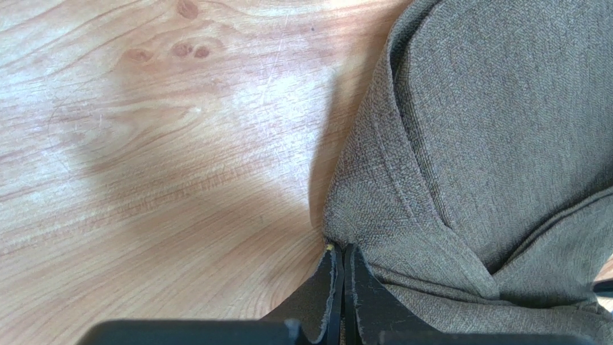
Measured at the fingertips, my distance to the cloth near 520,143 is 11 cm.
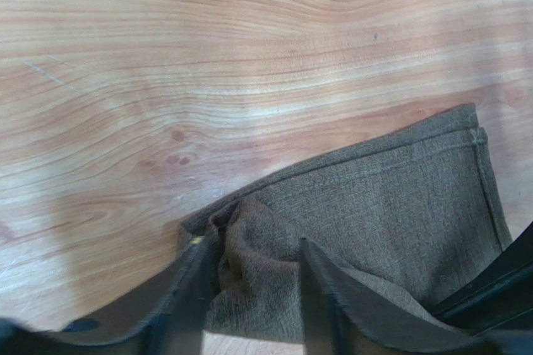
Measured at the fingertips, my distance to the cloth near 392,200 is 11 cm.
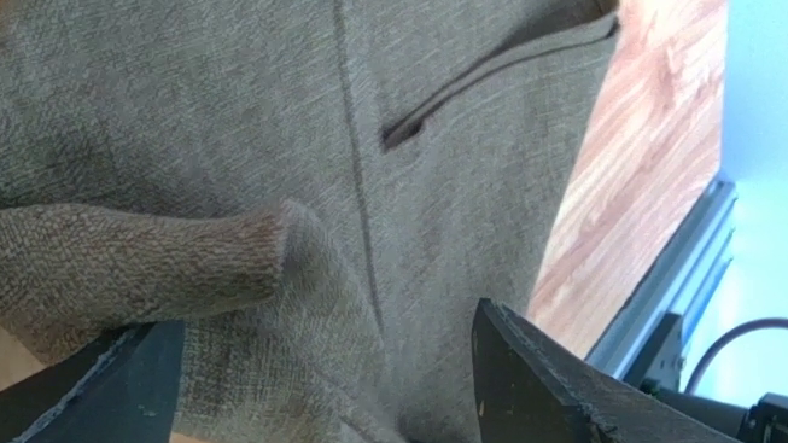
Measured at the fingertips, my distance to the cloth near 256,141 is 6 cm.
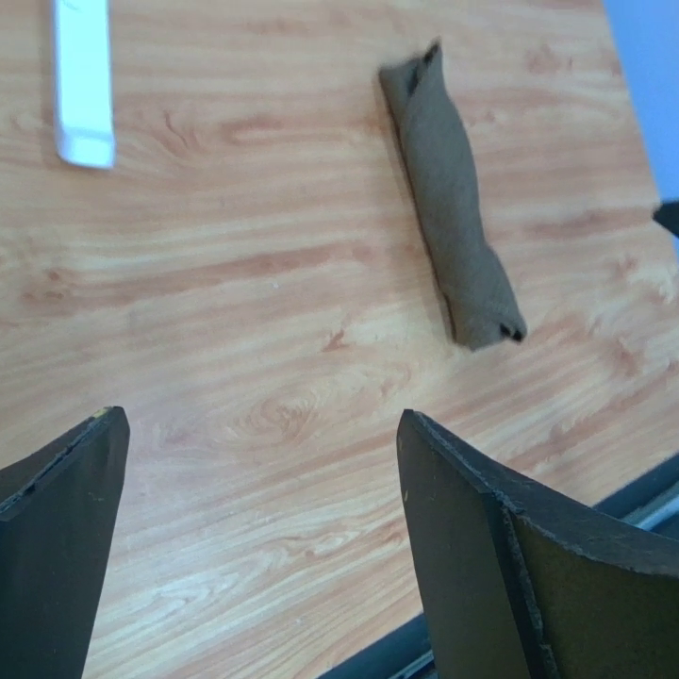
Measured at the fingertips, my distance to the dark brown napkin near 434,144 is 42 cm.
